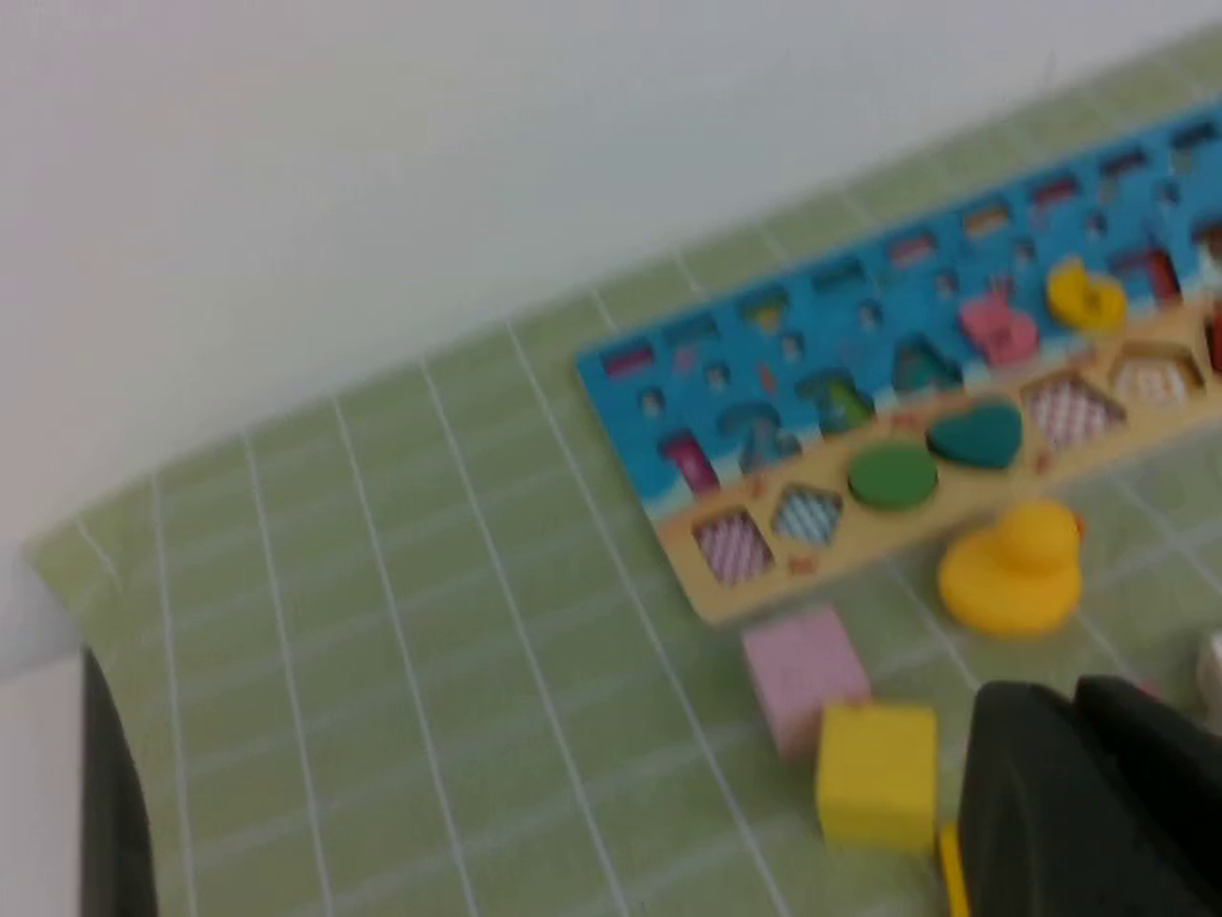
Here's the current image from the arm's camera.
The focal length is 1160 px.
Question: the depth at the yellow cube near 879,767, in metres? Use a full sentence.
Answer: The yellow cube near 879,767 appears at a camera distance of 0.360 metres.

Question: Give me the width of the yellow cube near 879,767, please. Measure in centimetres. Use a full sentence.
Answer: The width of the yellow cube near 879,767 is 3.6 centimetres.

